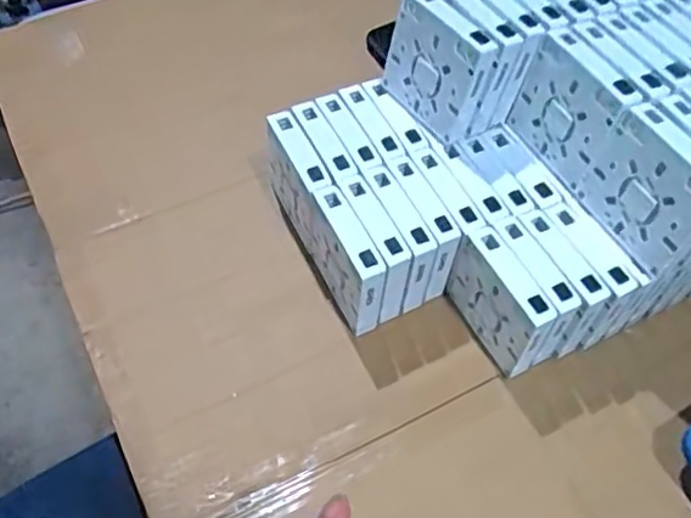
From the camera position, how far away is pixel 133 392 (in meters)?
0.515

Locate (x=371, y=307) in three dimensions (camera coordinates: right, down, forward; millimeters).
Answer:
(20, 36, 519)

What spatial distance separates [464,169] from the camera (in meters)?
0.542

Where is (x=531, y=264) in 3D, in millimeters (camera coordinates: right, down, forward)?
(132, 4, 491)

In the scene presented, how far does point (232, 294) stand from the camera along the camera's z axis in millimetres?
582

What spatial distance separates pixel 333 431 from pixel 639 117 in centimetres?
30.2

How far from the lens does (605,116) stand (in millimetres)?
473

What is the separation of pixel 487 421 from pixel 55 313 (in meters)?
1.134

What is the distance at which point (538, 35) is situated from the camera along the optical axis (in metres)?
0.502

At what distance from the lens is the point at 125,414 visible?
1.655 feet

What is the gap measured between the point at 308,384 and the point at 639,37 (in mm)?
354

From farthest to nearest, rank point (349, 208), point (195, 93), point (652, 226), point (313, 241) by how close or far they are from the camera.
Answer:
point (195, 93) > point (313, 241) > point (349, 208) > point (652, 226)

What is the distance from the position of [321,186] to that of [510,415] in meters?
0.223

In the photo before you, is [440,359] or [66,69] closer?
[440,359]

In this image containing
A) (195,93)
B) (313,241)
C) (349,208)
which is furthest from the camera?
(195,93)

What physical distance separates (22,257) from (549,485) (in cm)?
130.4

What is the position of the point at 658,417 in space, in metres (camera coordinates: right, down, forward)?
(0.235, 0.119, 0.518)

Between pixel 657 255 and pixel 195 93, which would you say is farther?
pixel 195 93

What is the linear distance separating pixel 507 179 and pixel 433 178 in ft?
0.189

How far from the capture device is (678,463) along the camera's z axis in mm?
505

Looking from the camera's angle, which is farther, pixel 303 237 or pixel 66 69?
pixel 66 69

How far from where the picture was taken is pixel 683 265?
0.490 metres

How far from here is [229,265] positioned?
23.48 inches
